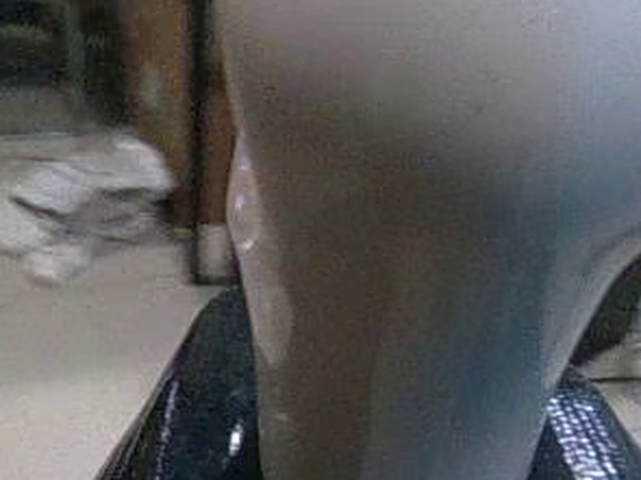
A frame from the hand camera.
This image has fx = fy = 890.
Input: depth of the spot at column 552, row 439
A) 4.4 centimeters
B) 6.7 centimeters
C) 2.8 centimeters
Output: B
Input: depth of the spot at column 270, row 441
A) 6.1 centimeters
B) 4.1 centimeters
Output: A
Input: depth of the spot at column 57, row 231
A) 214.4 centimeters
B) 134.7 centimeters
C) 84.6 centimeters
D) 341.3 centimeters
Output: B
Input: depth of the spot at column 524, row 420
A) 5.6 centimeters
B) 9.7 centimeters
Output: A
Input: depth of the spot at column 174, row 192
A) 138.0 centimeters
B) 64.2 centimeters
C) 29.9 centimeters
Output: A
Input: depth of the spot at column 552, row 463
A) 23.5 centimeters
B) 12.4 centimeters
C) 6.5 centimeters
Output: C
